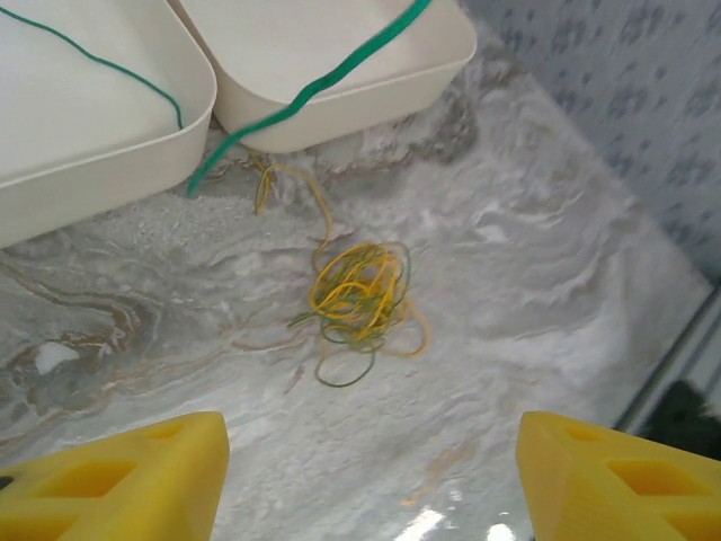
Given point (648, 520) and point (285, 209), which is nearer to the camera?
point (648, 520)

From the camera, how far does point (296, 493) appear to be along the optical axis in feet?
0.925

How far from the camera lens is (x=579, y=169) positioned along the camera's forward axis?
517 mm

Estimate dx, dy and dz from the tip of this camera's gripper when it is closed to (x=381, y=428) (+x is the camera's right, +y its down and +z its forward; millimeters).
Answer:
(10, 78, 224)

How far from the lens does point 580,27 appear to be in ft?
1.826

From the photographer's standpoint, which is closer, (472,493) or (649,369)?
(472,493)

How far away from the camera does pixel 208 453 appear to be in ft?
0.279

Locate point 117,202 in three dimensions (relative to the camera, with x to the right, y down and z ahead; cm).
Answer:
(-16.7, -4.6, 29.6)

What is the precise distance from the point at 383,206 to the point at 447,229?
6.5 centimetres

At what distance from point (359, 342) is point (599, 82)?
49.0 centimetres

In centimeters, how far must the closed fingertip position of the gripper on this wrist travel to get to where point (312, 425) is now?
22.4

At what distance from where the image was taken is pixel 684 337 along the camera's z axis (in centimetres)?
46.8

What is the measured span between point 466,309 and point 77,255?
0.978 ft

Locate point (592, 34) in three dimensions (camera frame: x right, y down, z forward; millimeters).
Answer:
(285, -298, 550)

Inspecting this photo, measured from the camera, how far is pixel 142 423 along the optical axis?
0.879 feet

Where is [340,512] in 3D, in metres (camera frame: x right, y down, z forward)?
(-0.016, 0.157, 0.286)

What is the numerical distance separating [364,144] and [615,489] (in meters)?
0.387

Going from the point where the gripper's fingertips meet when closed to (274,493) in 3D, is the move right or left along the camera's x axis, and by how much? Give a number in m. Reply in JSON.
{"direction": "left", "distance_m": 0.059}

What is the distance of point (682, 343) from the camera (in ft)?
1.518

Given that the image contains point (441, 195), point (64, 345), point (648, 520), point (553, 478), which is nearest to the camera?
point (648, 520)

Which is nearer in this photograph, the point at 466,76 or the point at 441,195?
the point at 441,195

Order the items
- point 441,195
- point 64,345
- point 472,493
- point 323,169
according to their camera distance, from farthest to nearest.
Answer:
point 441,195, point 323,169, point 472,493, point 64,345

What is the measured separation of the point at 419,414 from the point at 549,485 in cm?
26.1

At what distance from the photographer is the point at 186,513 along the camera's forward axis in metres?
0.075

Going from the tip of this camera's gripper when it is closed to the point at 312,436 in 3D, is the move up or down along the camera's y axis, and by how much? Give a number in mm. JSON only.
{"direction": "down", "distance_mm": 77}

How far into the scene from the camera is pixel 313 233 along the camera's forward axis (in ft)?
1.183

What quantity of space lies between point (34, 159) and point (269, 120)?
16.4 centimetres
